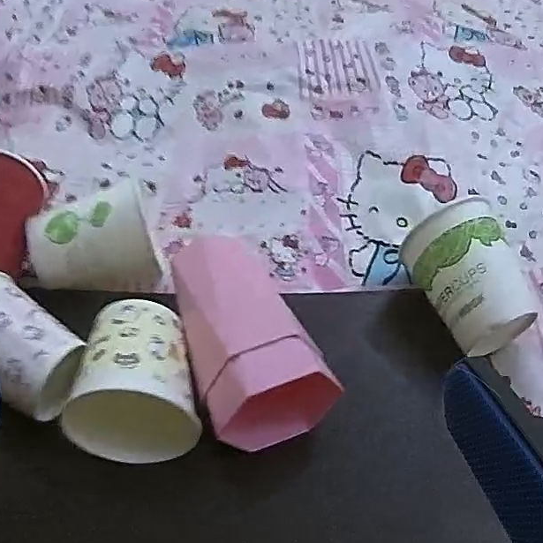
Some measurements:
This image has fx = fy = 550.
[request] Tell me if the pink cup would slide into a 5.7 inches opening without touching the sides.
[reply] Yes.
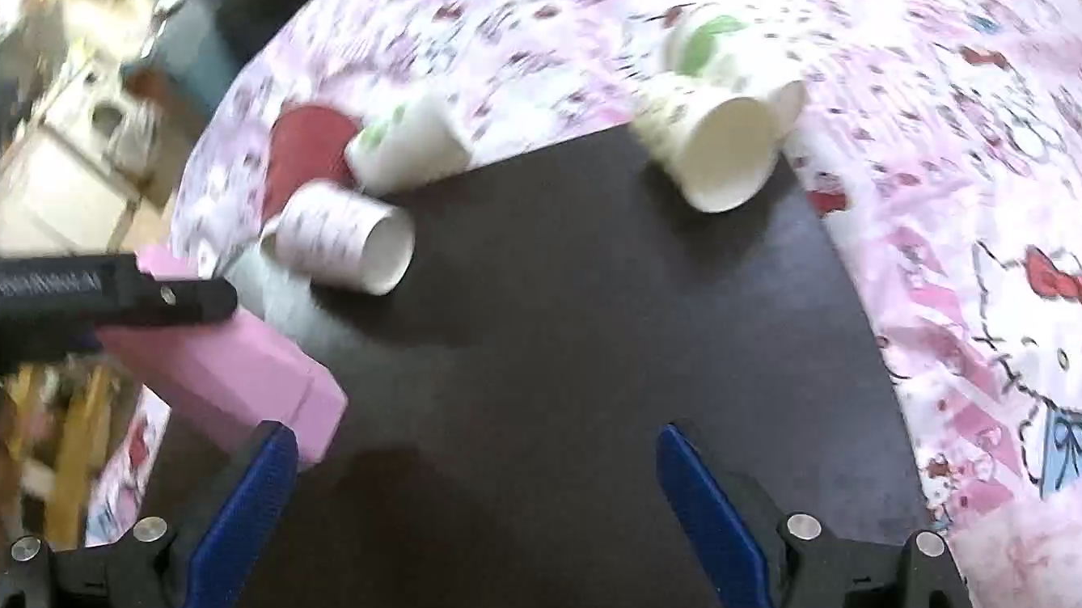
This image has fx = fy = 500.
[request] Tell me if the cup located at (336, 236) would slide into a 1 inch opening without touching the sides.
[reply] No.
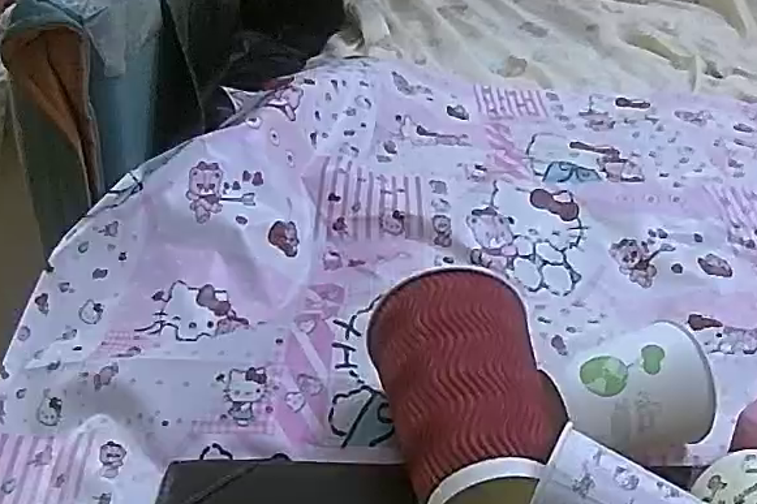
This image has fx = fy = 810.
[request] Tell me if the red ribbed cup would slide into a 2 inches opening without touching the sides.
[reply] No.
